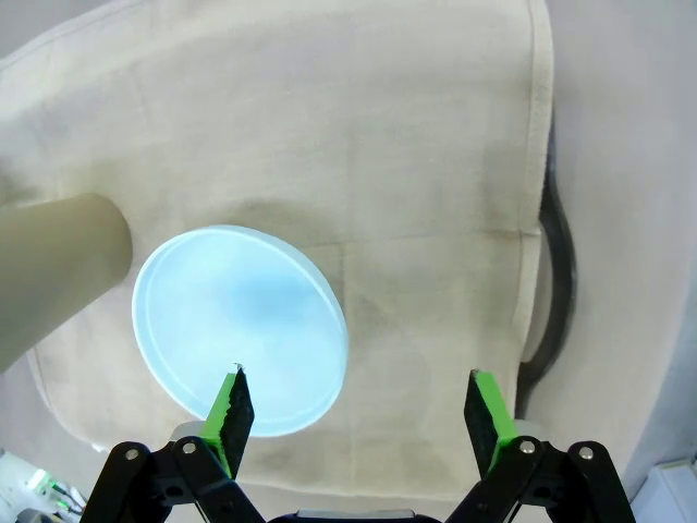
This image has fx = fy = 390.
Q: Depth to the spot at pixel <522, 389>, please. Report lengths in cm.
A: Somewhere near 20.6 centimetres.
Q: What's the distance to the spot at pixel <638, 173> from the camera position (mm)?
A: Around 178 millimetres.
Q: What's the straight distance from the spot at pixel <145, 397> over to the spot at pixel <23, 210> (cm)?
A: approx 17.3 centimetres
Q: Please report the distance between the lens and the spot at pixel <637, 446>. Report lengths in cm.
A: Approximately 23.8 centimetres.
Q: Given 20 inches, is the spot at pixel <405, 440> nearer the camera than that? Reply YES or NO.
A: YES.
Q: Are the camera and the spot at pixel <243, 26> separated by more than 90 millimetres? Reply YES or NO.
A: YES.
